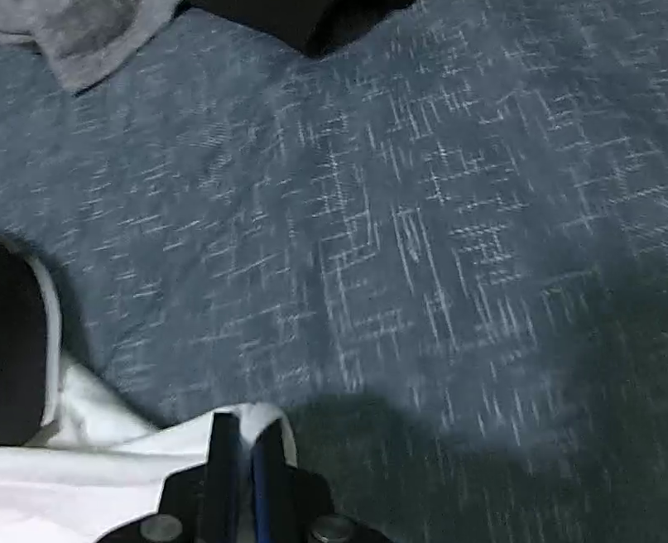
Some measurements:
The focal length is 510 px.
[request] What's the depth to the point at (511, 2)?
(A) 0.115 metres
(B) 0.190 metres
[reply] B
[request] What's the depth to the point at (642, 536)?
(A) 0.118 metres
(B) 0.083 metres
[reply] A
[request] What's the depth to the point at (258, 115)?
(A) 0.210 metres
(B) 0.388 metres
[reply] A
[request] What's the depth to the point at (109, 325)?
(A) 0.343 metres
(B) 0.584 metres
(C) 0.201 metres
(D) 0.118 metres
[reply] C
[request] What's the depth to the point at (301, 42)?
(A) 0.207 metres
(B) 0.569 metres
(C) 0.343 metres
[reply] A
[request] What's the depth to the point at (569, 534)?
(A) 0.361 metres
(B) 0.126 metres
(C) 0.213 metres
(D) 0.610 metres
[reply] B
